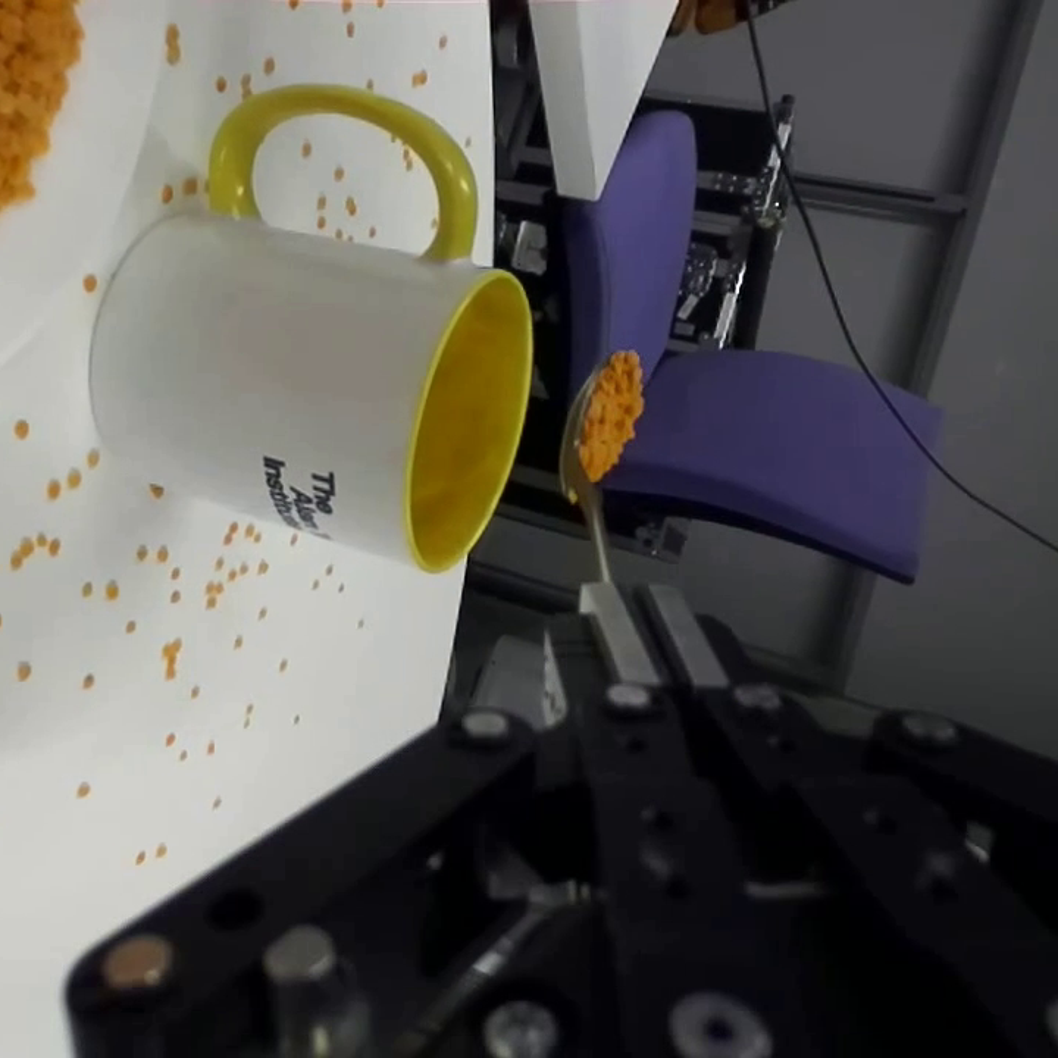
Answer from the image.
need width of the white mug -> 4.5 in.
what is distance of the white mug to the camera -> 9.6 in.
